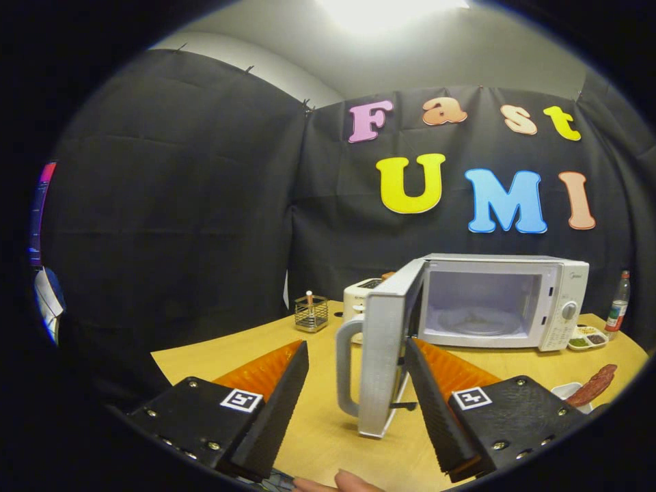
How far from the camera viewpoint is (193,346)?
0.470 m

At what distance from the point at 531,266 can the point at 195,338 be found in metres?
1.128

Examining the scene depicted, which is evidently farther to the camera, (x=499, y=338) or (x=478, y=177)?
(x=478, y=177)

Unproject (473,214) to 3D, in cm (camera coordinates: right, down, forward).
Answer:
(56.0, -14.7, 73.5)

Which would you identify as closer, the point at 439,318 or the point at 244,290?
the point at 439,318

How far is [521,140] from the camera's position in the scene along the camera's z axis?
2.005ft

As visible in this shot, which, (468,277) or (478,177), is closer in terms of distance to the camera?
(468,277)

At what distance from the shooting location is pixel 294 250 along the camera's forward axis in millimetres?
1124

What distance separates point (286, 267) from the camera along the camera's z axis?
1.097m

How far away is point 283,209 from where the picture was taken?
1.093 m

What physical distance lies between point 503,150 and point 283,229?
3.702ft

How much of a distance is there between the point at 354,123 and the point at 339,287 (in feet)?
3.328

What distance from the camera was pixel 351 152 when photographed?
1.064 metres

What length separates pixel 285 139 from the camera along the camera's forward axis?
1093 millimetres

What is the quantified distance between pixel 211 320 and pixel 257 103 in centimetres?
125.1

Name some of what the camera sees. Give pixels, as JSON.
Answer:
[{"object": "wire holder", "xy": [311, 313]}, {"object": "wooden table", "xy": [324, 437]}, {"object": "toaster", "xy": [360, 295]}, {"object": "small divided tray", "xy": [588, 338]}, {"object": "microwave door", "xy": [386, 344]}, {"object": "round glass plate", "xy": [473, 321]}]

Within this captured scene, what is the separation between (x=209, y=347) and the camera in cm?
47.9

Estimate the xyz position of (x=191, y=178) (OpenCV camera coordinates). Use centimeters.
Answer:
(-56.6, -31.8, 75.4)
